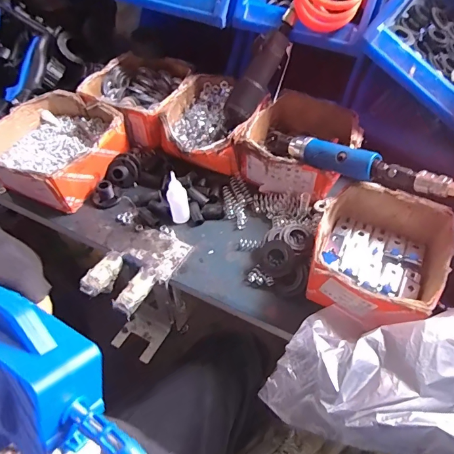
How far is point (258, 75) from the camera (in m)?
0.530
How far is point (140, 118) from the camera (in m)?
0.602
